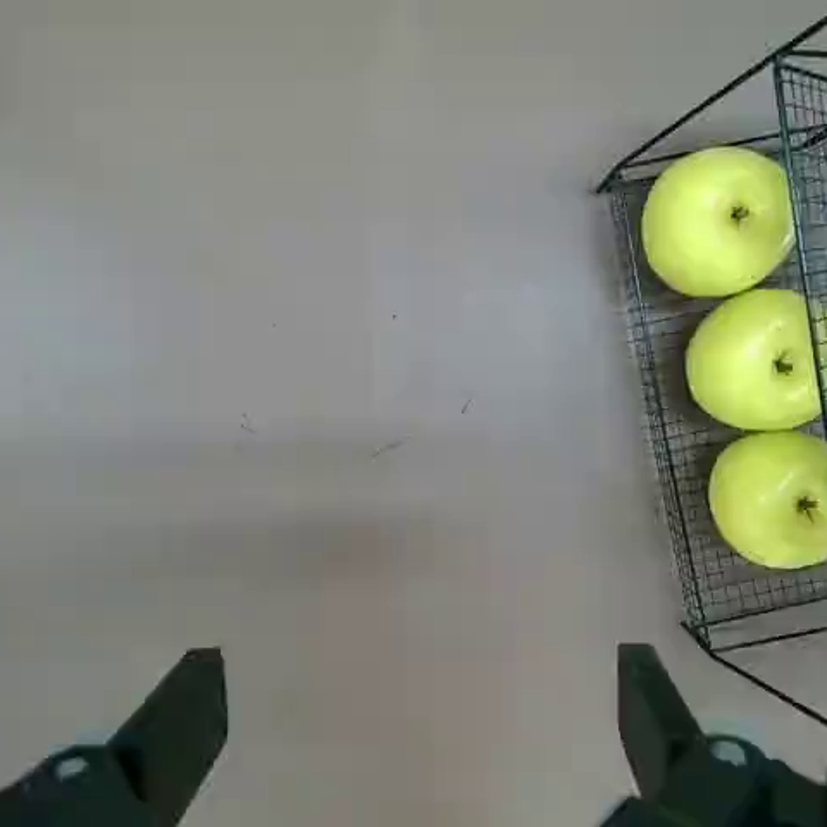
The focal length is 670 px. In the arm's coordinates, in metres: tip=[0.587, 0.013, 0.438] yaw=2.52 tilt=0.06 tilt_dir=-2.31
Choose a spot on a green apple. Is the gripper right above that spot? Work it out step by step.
Green apple: at (715, 216)
Spot straight below the gripper: (453, 451)
Offset right in the picture: about 0.189 m
Offset up in the picture: about 0.176 m
Picture right, in the arm's axes = (cos(yaw), sin(yaw)) = (cos(2.52), sin(2.52)) = (-0.813, 0.582)
Picture up, in the arm's axes = (-sin(yaw), cos(yaw)) = (-0.582, -0.813)
Move = offset right * picture right + offset up * picture up = 0.189 * (-0.813, 0.582) + 0.176 * (-0.582, -0.813) = (-0.256, -0.033) m
Goal = tip + move = (0.587, 0.013) + (-0.256, -0.033) = (0.331, -0.020) m
Distance to move = sqrt((-0.256)^2 + (-0.033)^2) = 0.258 m
Lined up (within 0.02 m)? 0.258 >= 0.02, so no
